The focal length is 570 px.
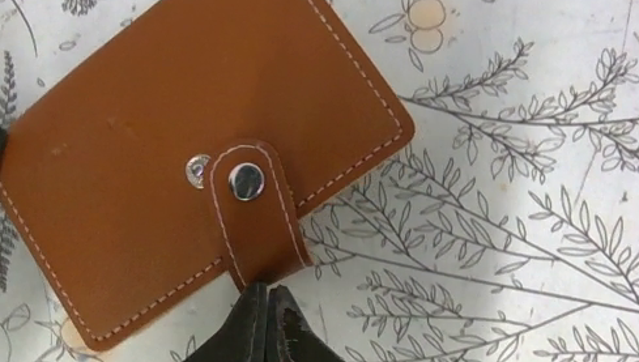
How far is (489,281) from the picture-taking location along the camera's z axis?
0.15 metres

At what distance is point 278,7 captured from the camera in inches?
5.98

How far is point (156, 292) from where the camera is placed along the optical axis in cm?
14.5

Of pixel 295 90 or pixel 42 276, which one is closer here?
pixel 295 90

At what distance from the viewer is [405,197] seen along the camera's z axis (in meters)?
0.16

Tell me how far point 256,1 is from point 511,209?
0.09 meters

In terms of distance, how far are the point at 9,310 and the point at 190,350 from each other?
0.06 m

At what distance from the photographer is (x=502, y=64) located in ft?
0.53

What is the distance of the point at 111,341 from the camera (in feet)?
0.48

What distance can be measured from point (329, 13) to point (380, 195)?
0.05 metres

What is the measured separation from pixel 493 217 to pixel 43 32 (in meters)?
0.15

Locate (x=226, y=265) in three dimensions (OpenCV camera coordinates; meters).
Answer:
(-0.024, 0.022, 0.145)

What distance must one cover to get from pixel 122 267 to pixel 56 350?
4.5 cm

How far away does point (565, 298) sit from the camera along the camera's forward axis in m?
0.15

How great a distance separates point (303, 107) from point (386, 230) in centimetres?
4.1

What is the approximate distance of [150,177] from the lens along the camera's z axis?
0.488 ft

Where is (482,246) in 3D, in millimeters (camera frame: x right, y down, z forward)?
(44, 18, 155)

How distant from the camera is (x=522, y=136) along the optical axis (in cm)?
15.8

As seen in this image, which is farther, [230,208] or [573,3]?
[573,3]

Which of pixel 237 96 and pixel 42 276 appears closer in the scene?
pixel 237 96

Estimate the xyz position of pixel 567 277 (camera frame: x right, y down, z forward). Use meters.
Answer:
(0.065, 0.026, 0.151)
